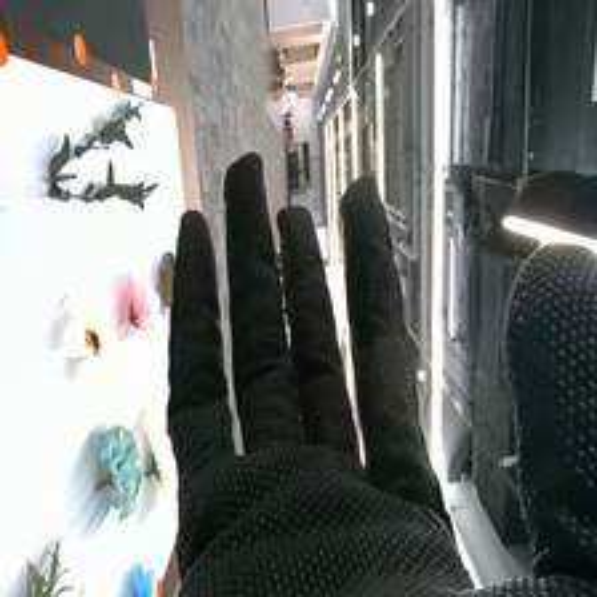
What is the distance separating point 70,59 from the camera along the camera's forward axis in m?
0.25

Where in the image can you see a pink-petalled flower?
(131,305)

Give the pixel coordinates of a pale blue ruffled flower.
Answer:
(123, 470)
